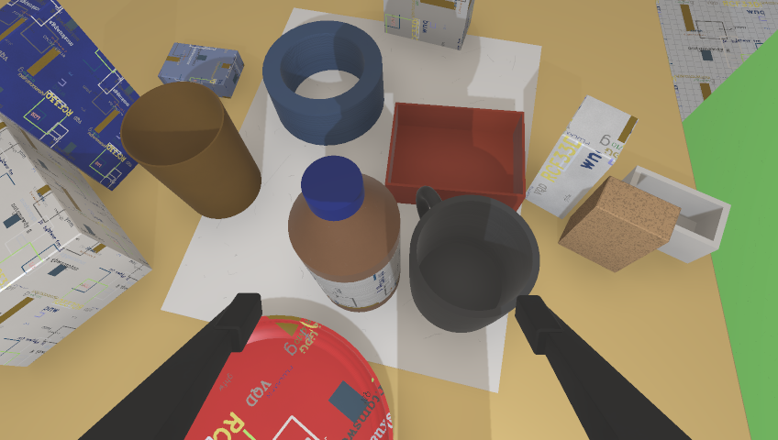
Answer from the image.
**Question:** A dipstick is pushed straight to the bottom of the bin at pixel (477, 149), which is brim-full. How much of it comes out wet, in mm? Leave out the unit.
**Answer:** 31

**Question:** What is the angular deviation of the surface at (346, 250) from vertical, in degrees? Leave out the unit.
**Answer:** 32

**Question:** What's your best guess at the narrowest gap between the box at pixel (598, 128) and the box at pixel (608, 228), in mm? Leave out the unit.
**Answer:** 5

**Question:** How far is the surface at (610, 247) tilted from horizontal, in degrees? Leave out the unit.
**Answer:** 90

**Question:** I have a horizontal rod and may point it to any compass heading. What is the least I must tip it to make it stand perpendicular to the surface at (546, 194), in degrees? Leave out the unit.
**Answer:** 0

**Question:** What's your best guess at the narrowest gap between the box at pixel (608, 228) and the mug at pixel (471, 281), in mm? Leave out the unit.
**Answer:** 51

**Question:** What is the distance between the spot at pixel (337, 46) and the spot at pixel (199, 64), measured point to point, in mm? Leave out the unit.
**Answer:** 139

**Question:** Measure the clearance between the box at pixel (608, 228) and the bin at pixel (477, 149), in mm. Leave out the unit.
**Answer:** 42

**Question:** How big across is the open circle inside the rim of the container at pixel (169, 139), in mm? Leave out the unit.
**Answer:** 71

